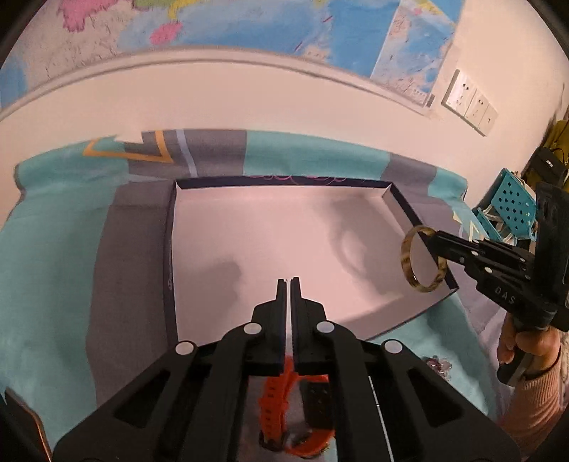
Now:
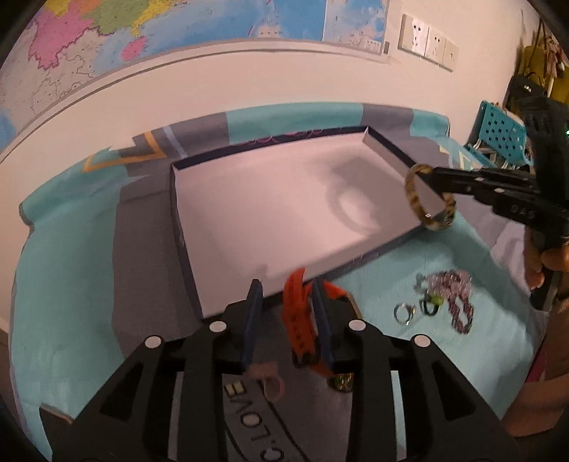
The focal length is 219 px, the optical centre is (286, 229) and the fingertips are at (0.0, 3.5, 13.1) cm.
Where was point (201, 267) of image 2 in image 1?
[185, 304]
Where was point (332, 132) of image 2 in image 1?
[354, 183]
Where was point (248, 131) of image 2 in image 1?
[266, 158]
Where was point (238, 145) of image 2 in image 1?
[252, 177]
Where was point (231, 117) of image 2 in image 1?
[252, 138]
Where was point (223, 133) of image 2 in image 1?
[240, 153]
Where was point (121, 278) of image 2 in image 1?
[99, 293]
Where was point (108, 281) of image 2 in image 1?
[85, 291]
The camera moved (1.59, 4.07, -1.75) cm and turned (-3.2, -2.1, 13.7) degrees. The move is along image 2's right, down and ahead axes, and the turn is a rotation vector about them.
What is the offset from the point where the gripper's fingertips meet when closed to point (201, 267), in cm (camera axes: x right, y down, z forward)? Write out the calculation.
Same point in image 1: (185, 304)
Lens distortion: too large to triangulate
Estimated depth: about 17.6 cm
Right of the camera: about -7.3 cm
Down from the camera: about 3.3 cm
From the fingertips = (right, down, depth) - fingertips = (-7.3, 3.3, 17.6) - (0.0, 3.5, 13.1) = (-7.3, -0.2, 4.5) cm
Would the fingertips close on that exact spot? no
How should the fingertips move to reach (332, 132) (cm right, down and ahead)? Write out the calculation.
Same point in image 1: (354, 183)
Lens distortion: too large to triangulate
Estimated depth: about 29.1 cm
Right of the camera: about 6.7 cm
Down from the camera: about -14.0 cm
From the fingertips = (right, down, depth) - fingertips = (6.7, -14.0, 29.1) - (0.0, 3.5, 13.1) = (6.7, -17.5, 16.0) cm
Would the fingertips close on that exact spot? no
